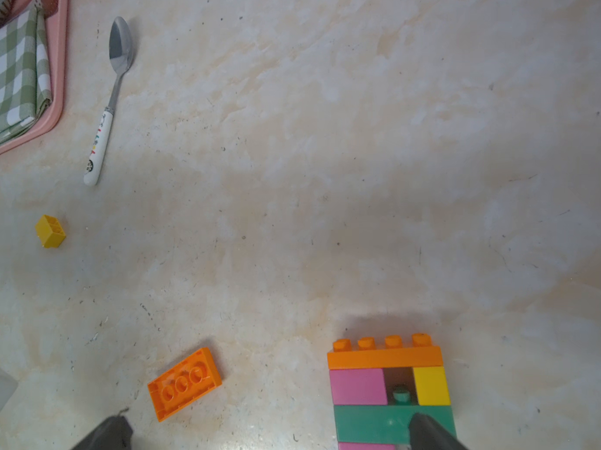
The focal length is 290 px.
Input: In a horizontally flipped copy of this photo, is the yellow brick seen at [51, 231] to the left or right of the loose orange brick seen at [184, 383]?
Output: Right
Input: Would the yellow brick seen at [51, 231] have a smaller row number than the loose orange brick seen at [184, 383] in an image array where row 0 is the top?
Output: Yes
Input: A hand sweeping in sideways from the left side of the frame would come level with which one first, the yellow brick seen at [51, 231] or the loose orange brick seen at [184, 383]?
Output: The yellow brick
